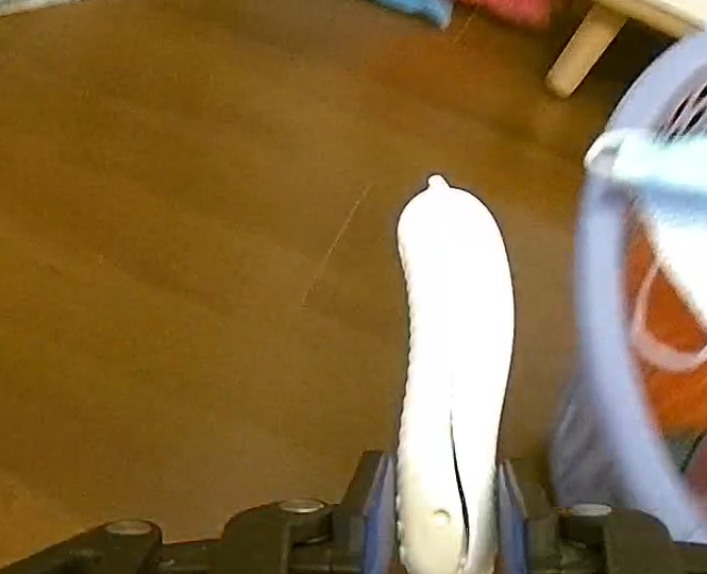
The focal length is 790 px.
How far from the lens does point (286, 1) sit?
747mm

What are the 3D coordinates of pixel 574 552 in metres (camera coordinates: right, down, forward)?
(0.028, 0.034, 0.096)

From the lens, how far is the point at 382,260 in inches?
19.99

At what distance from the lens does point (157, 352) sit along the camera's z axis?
41.2 centimetres

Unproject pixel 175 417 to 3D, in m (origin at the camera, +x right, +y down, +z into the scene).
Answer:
(-0.089, 0.064, 0.387)

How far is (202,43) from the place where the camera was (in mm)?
648

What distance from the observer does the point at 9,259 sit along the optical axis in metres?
0.428

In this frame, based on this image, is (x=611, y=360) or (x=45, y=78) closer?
(x=611, y=360)

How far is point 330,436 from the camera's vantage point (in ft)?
1.321

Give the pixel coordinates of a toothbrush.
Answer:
[453, 349]

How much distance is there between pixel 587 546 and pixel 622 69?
0.813 meters

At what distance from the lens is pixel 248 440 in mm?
389

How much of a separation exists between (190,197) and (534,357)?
0.785 feet

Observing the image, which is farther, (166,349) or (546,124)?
(546,124)

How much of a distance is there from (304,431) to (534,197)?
0.299 metres

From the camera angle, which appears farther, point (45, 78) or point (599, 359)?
point (45, 78)

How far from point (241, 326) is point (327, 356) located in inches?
1.99

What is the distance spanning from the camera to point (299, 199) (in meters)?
0.532
